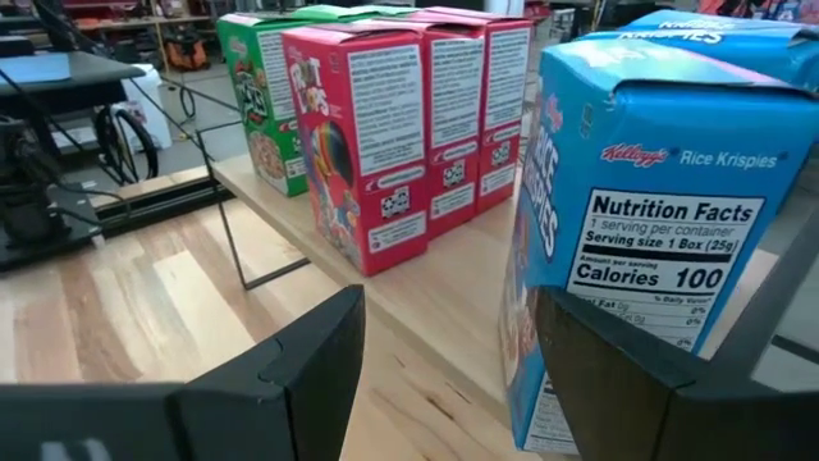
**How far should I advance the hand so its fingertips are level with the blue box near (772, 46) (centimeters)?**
3.5 centimeters forward.

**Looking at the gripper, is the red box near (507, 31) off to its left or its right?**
Looks like right.

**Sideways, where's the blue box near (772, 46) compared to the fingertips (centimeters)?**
It comes to 9.3 centimeters to the right.

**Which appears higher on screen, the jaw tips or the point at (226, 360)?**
In the frame, the jaw tips appear higher than the point at (226, 360).

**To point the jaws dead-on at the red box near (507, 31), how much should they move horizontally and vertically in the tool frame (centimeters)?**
Move the gripper 4.2 centimeters to the right and 8.1 centimeters up.

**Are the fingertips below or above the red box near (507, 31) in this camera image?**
The fingertips appear below the red box near (507, 31) in the camera image.

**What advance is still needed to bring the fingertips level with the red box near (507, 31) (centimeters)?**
16.8 centimeters along the approach axis.

